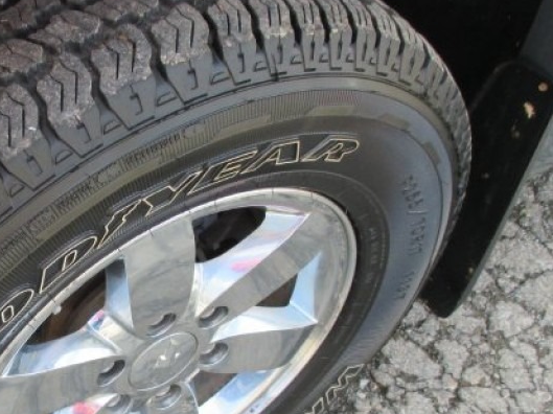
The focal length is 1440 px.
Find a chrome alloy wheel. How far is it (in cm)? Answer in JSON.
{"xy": [158, 352], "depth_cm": 135.2}
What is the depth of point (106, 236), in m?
1.186
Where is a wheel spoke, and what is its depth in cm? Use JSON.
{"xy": [47, 380], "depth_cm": 129.8}
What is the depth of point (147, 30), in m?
1.127
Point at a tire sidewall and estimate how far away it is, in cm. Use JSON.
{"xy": [83, 230], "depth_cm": 116.3}
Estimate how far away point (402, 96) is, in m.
1.244
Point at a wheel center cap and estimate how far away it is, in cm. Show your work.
Location: (162, 361)
Opposite edges: (131, 384), (194, 338)
Span in the image = √((194 − 131)² + (384 − 338)²) = 78 px
Real span ≈ 7.5 cm
Depth = focal length × real span / span in the image = 1440 × 7.5 / 78 = 138.5 cm
